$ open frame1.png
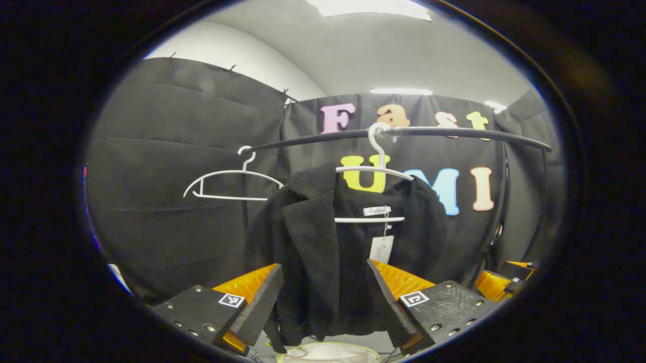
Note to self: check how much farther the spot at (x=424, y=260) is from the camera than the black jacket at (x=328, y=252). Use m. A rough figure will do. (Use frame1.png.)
The distance from the camera to the spot at (x=424, y=260) exceeds that to the black jacket at (x=328, y=252) by 0.06 metres.

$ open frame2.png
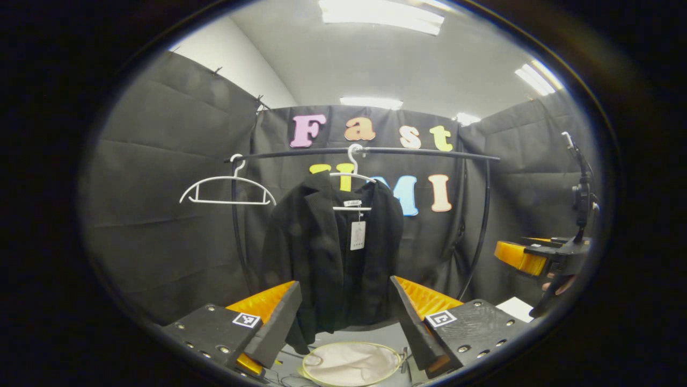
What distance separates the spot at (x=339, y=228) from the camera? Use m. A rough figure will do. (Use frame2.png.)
The camera is separated from the spot at (x=339, y=228) by 0.48 metres.

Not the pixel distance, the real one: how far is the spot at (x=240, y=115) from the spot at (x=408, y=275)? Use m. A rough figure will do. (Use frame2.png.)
The estimated distance from the spot at (x=408, y=275) to the spot at (x=240, y=115) is 1.93 metres.

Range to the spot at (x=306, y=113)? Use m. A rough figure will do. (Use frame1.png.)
The spot at (x=306, y=113) appears at a camera distance of 1.31 metres.

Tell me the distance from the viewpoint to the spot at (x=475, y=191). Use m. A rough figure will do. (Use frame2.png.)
The camera depth at the spot at (x=475, y=191) is 0.88 metres.

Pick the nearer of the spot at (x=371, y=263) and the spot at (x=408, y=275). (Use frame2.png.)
Of the spot at (x=371, y=263) and the spot at (x=408, y=275), the one in front from the camera's view is the spot at (x=371, y=263).

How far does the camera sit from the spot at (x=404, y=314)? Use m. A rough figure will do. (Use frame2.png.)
The spot at (x=404, y=314) appears at a camera distance of 0.09 metres.

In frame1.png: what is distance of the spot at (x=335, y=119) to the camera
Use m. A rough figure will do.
The distance between the camera and the spot at (x=335, y=119) comes out to 1.19 metres.

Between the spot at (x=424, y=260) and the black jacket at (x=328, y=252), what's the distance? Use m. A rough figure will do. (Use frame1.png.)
The straight-line distance between the spot at (x=424, y=260) and the black jacket at (x=328, y=252) is 0.23 metres.

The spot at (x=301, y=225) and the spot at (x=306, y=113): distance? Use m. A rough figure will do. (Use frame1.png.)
The Euclidean distance from the spot at (x=301, y=225) to the spot at (x=306, y=113) measures 1.37 metres.

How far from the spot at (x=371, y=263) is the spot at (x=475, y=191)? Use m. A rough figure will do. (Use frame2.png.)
The actual distance between the spot at (x=475, y=191) and the spot at (x=371, y=263) is close to 0.92 metres.

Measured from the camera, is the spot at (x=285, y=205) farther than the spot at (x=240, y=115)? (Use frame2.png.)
nope

